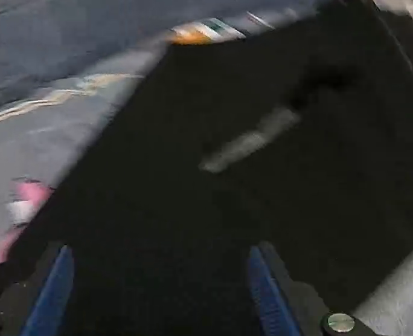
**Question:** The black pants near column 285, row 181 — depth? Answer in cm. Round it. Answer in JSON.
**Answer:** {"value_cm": 22}

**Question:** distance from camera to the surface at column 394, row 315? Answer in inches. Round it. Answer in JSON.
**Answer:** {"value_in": 7}

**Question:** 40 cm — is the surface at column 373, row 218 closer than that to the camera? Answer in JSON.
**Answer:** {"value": true}

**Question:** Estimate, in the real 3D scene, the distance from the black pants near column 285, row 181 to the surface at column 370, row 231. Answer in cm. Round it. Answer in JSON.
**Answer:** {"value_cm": 6}

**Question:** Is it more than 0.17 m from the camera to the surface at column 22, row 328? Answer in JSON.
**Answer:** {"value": false}

